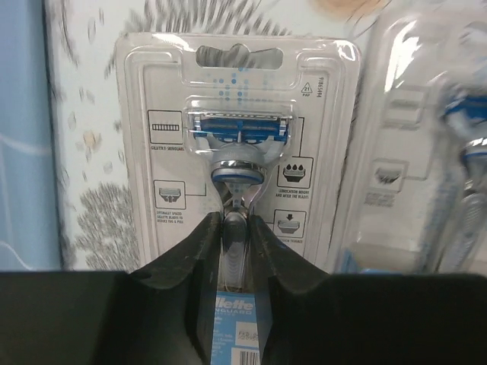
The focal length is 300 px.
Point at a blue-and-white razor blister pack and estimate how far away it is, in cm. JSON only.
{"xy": [236, 122], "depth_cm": 13.1}
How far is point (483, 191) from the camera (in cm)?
13.2
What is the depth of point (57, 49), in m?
0.160
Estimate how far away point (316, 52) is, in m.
0.126
